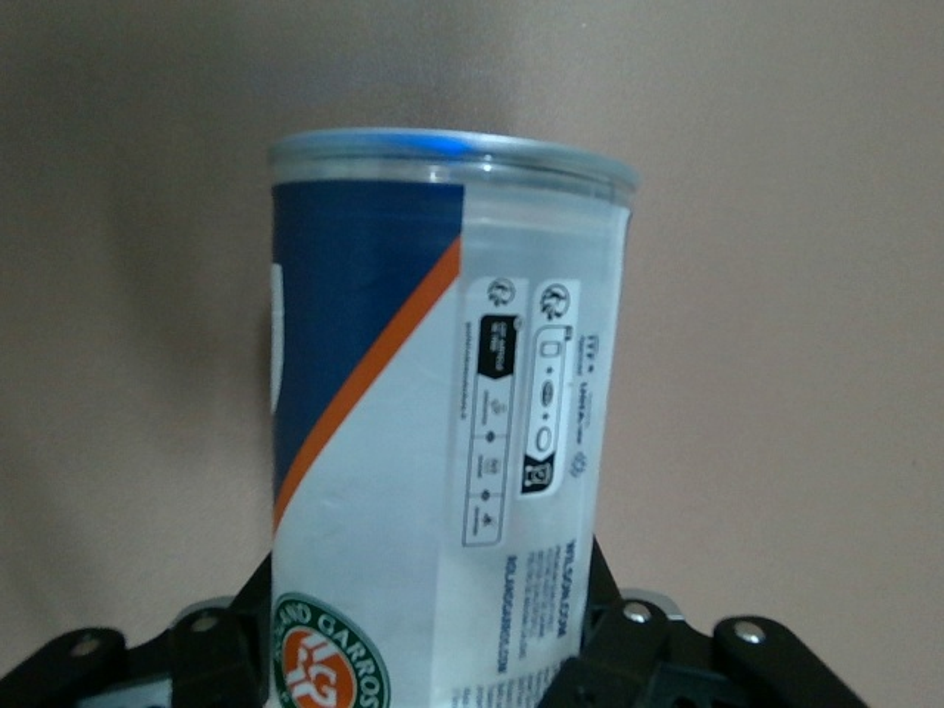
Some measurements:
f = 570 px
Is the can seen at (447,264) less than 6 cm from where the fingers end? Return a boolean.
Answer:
false
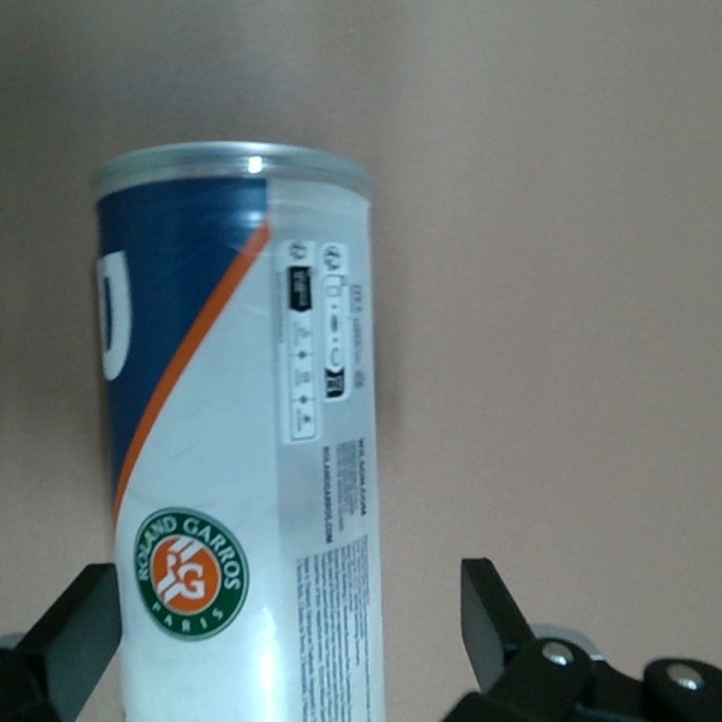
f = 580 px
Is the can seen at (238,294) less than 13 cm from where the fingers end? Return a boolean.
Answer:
true
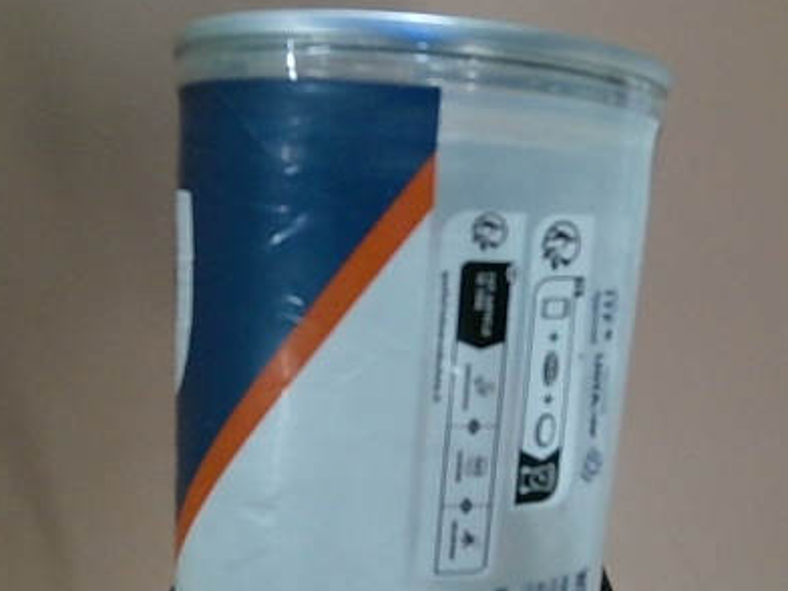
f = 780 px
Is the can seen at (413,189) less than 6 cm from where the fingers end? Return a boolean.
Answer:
false
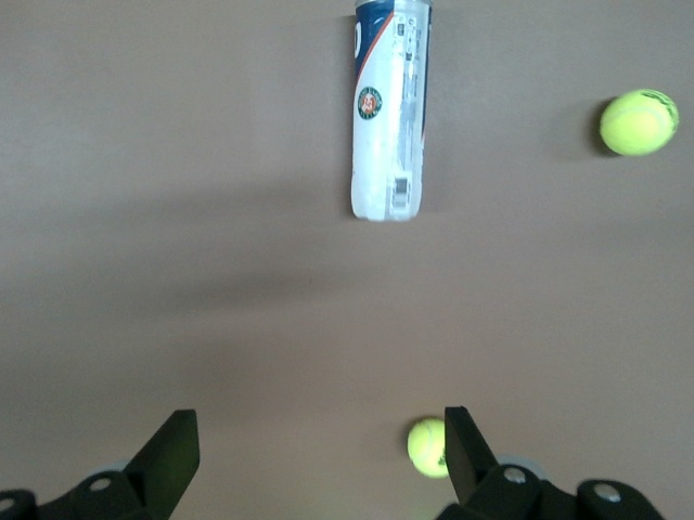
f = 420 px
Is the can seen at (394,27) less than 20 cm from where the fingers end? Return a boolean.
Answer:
false
